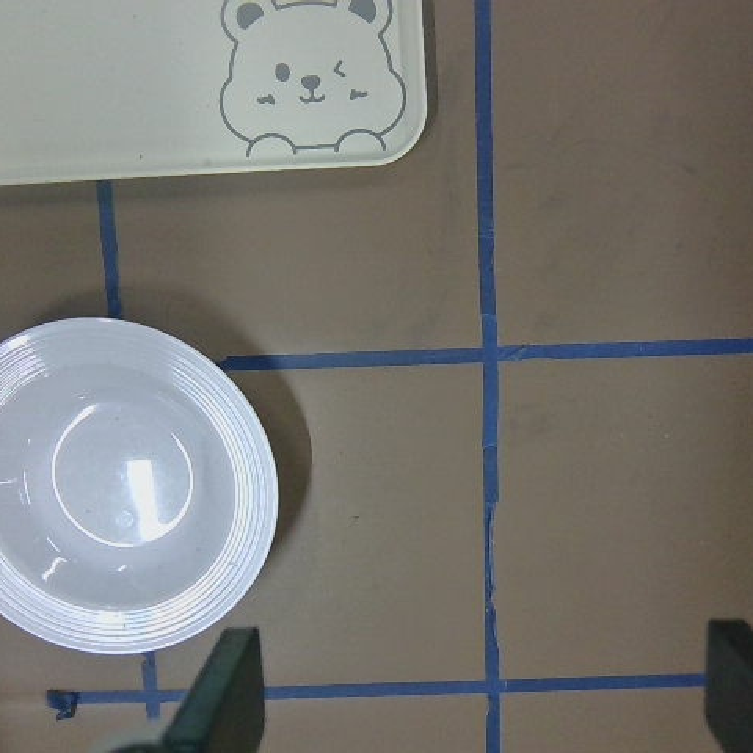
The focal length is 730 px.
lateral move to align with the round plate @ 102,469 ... 231mm to the left
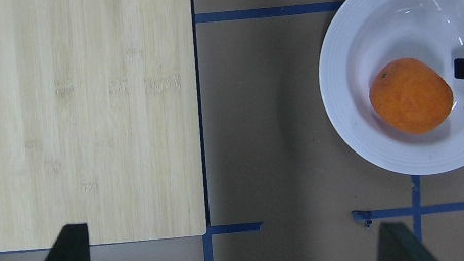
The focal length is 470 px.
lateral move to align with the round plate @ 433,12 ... 247mm to the right
